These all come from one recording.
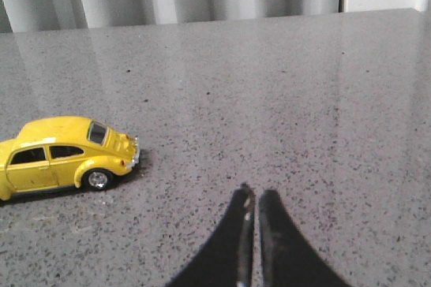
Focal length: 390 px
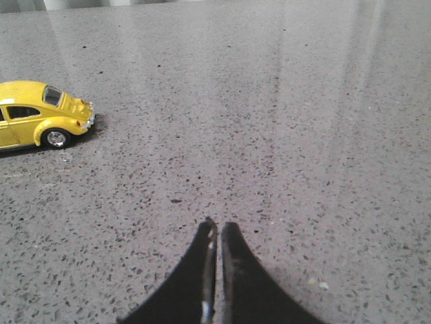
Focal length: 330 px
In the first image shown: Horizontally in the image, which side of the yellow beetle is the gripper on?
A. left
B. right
B
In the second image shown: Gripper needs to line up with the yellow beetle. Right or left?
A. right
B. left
B
